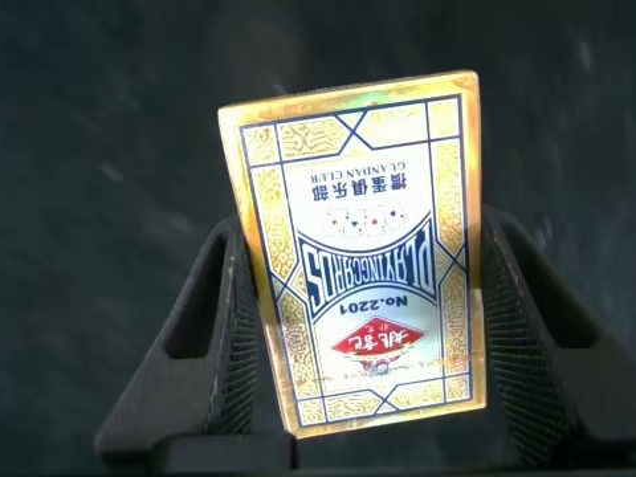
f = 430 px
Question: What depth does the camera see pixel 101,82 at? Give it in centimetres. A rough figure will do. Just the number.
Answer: 16

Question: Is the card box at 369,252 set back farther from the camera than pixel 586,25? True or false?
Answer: False

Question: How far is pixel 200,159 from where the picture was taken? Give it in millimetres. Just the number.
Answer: 169

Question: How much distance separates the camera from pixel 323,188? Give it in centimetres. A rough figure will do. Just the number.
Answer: 10

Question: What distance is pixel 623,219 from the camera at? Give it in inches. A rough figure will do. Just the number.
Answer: 7

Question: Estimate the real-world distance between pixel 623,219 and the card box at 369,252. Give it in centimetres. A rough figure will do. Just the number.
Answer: 15

